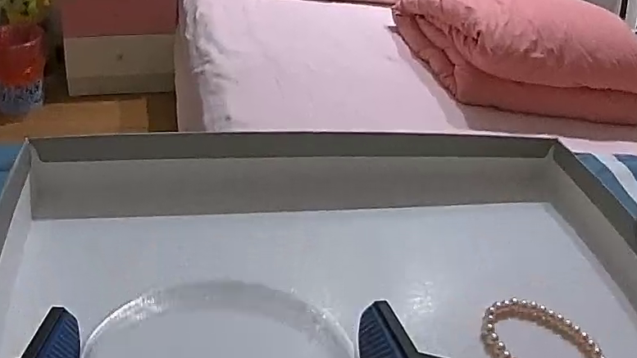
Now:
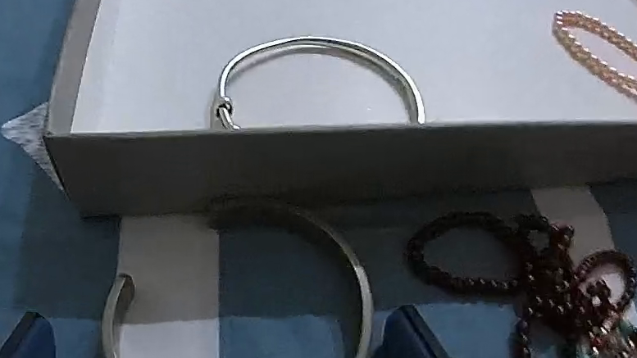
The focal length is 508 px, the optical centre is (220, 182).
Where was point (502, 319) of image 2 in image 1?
out of view
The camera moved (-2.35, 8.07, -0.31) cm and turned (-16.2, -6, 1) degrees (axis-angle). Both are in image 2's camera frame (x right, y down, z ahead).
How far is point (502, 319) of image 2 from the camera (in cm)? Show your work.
Match in image 1: out of view, so can't triangulate
Depth ≈ 11.7 cm
